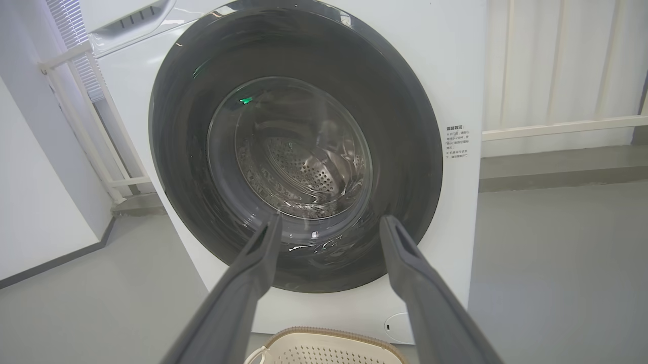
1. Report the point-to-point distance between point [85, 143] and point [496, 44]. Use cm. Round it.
215 cm.
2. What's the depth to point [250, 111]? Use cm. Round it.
40 cm.
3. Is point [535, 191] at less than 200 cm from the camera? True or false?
True.
